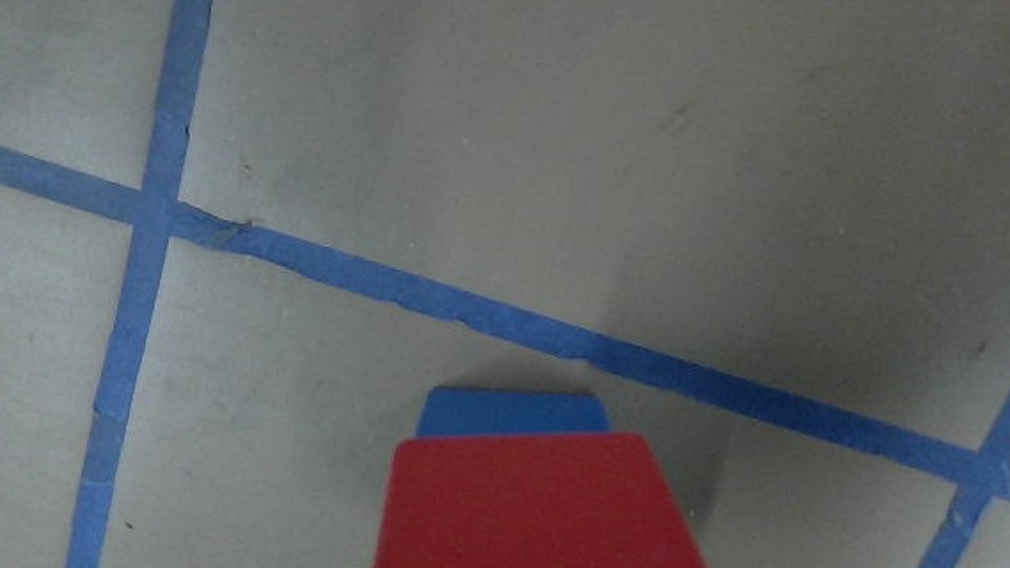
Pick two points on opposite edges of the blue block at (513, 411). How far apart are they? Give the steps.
Actual size ≈ 4.8 cm
Edges: (421, 411), (604, 411)
Size in the image = 604 − 421 = 183 px
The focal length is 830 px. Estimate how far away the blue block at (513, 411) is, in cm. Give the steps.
Distance = focal length × actual size ÷ size in the image = 830 × 4.8 ÷ 183 = 21.8 cm
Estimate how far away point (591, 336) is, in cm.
22.2
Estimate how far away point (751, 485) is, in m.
0.230
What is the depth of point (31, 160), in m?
0.218
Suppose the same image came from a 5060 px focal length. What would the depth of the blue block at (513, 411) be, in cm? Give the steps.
Distance = focal length × actual size ÷ size in the image = 5060 × 4.8 ÷ 183 = 132.7 cm
